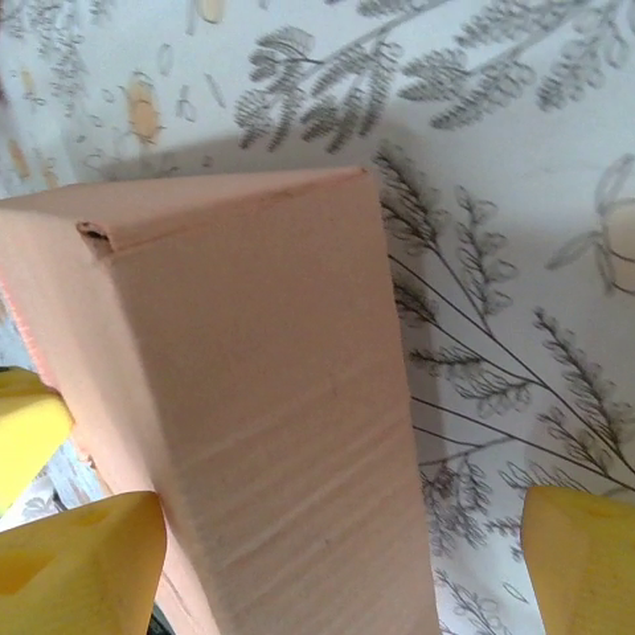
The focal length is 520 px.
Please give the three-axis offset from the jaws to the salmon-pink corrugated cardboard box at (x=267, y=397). left by 1.2 centimeters, up by 2.6 centimeters and back by 0.2 centimeters
